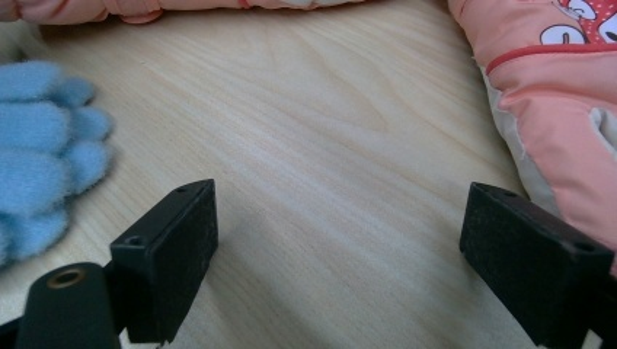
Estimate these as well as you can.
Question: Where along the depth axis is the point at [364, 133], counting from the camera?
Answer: about 5.0 inches

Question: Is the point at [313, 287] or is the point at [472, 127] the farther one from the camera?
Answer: the point at [472, 127]

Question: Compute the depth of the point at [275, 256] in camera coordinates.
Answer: about 4.0 inches

